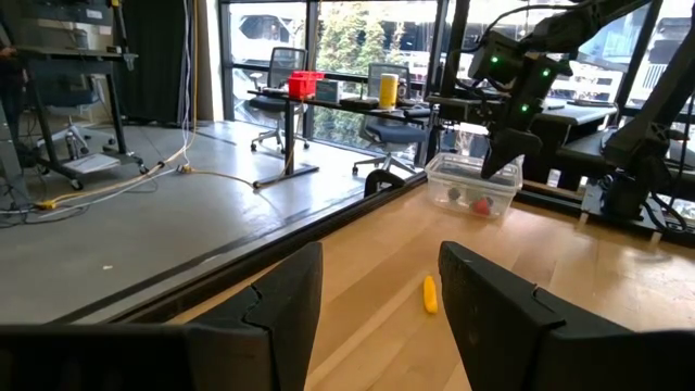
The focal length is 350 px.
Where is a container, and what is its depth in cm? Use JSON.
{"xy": [459, 191], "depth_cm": 62.0}
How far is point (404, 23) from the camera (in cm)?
336.8
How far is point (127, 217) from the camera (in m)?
2.286
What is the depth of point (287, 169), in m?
3.314
